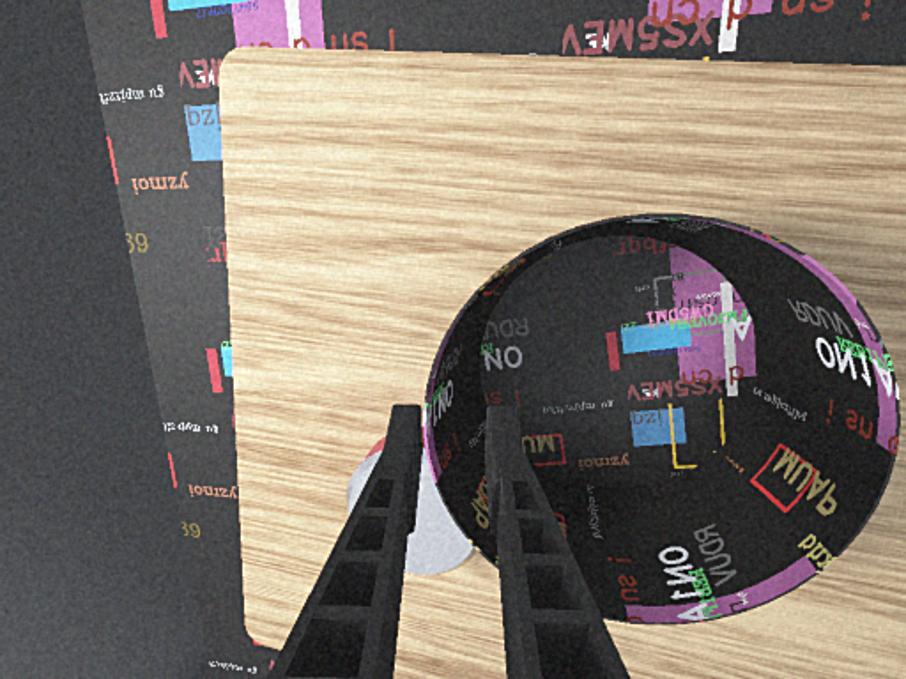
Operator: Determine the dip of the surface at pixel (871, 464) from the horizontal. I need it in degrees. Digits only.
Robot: 89
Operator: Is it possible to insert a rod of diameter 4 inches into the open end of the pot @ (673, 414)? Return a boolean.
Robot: true
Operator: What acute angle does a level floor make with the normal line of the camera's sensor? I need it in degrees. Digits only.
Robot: 71
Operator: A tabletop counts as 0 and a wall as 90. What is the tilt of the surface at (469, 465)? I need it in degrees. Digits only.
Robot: 84
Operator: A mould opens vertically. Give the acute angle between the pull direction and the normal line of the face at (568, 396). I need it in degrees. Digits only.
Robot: 0
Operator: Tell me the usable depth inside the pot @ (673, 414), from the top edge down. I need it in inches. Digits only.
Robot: 3
